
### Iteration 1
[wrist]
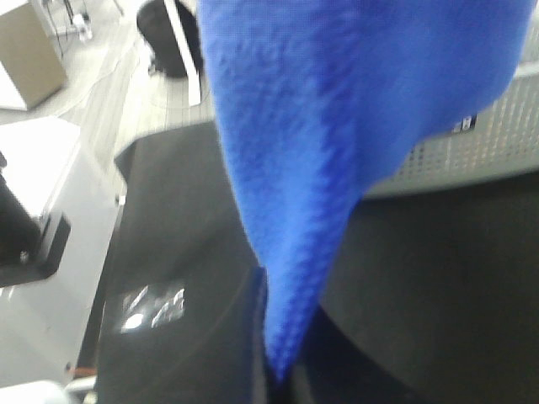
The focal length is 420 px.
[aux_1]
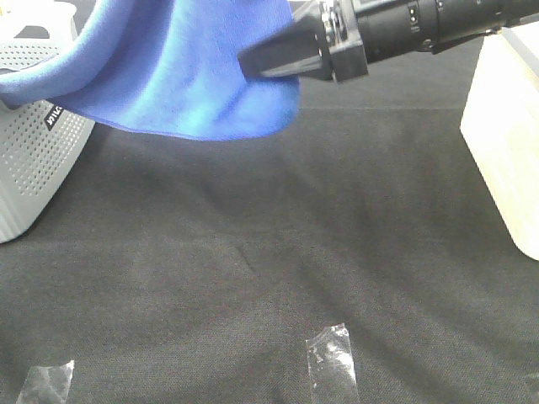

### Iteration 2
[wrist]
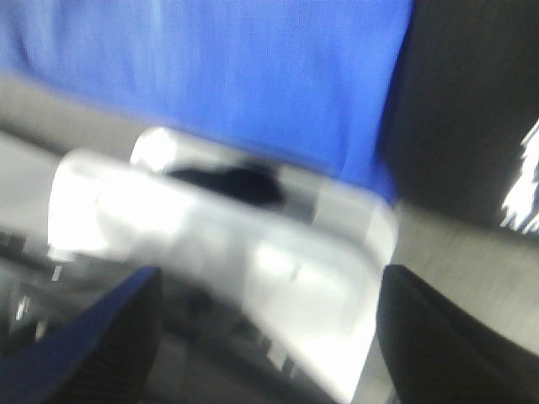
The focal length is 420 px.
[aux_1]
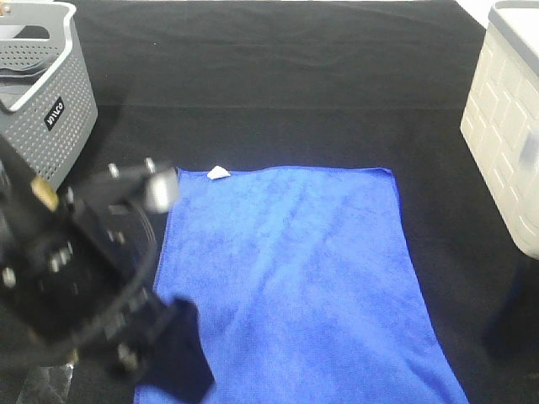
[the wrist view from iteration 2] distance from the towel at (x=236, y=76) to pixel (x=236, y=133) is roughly 1.4 inches
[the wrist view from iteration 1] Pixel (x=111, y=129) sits 70.6 inches from the camera.
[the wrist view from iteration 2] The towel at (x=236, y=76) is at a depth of 10.4 inches.
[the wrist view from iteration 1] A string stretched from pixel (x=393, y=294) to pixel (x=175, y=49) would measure 68.3 inches.
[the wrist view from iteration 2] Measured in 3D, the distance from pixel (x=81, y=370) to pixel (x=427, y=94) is 8.4 inches.
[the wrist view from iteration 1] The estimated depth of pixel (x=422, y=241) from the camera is 16.0 inches.
